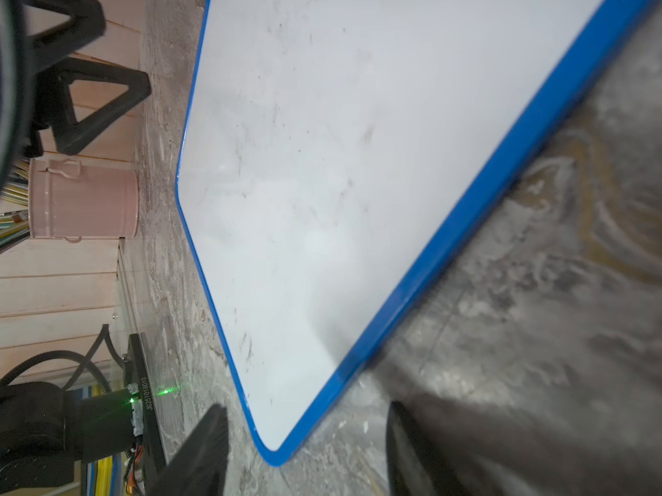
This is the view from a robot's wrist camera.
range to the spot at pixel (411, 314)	9.2 cm
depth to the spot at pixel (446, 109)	7.9 cm
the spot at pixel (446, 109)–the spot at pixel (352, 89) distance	3.5 cm
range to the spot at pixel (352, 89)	10.3 cm
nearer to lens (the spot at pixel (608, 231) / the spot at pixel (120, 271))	the spot at pixel (608, 231)
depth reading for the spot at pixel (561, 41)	6.2 cm
